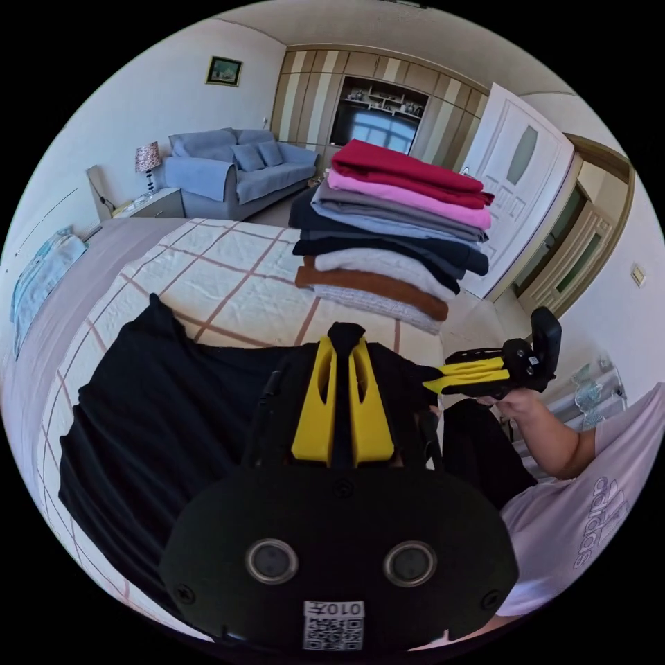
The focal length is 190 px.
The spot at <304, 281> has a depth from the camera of 415 mm.
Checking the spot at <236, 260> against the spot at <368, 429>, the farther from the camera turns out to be the spot at <236, 260>.
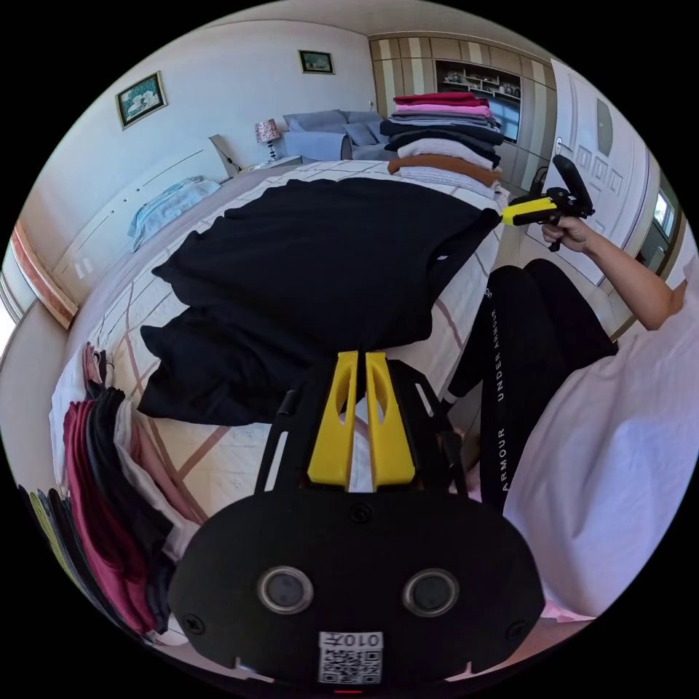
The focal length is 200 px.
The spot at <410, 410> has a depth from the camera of 83 mm.
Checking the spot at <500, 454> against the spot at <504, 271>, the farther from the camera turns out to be the spot at <504, 271>.
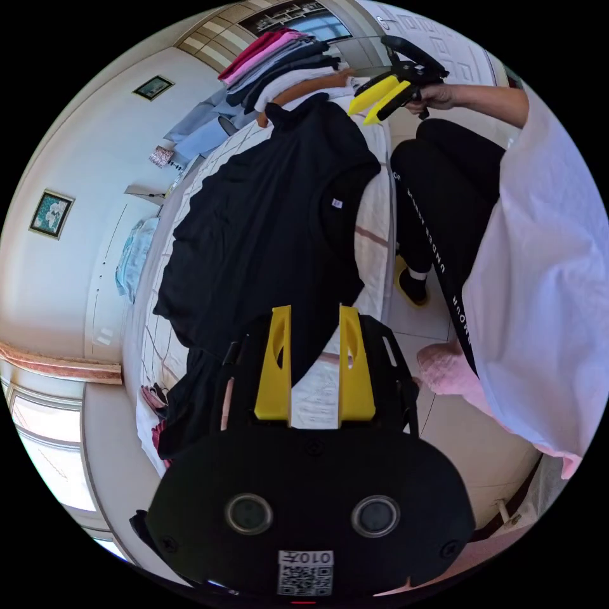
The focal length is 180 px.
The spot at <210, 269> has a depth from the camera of 359 mm.
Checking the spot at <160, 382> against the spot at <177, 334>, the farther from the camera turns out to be the spot at <160, 382>.
